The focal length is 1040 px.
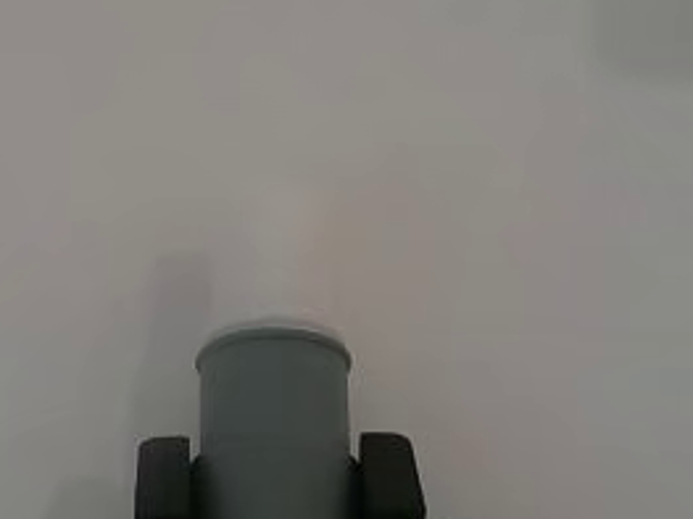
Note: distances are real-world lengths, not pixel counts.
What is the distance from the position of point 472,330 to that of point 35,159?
8.1 centimetres

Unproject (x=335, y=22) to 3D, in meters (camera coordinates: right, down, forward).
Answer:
(-0.002, -0.043, 0.194)

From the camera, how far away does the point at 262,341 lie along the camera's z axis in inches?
6.44

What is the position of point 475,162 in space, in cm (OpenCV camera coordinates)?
(2.1, -1.6, 18.1)

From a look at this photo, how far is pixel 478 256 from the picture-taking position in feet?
0.560

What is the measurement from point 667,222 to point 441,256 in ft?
0.129

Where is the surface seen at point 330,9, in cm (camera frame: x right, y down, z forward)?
(-0.3, -4.5, 19.5)

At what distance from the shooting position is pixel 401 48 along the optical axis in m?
0.192

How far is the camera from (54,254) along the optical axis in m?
0.172

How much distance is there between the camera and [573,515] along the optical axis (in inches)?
5.94

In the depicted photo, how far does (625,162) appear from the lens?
18.4 centimetres

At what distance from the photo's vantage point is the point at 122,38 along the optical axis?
0.627ft

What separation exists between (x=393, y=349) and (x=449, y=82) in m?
0.054

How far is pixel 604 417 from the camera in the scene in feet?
0.523

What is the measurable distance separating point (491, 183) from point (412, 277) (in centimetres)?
2.4

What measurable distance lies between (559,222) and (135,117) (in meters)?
0.075

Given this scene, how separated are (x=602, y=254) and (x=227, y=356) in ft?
0.207

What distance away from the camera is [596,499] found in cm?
15.3
